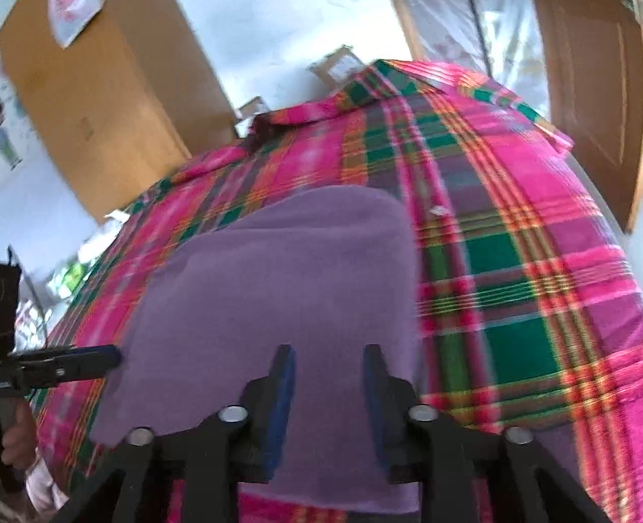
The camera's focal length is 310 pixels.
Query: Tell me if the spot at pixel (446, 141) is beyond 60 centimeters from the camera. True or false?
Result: False
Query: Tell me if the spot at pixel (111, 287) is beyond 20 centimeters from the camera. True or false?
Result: True
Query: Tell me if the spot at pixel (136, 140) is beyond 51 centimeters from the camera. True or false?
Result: True
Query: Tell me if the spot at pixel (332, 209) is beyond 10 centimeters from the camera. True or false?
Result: True
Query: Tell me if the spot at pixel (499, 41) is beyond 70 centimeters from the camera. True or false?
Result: True
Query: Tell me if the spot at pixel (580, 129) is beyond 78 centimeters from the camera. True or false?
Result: True
